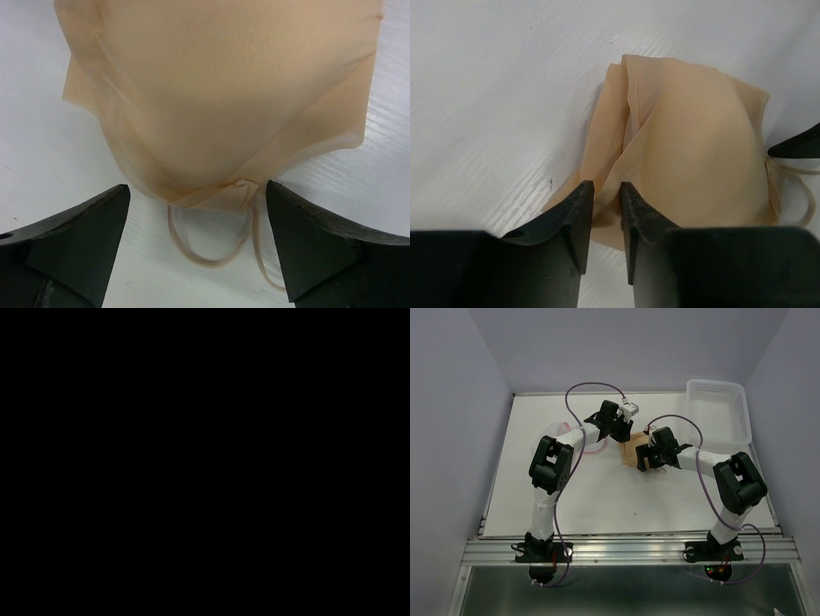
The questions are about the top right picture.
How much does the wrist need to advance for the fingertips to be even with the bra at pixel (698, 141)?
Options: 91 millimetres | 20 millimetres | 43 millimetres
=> 20 millimetres
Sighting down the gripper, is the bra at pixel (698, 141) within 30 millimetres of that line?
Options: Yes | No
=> No
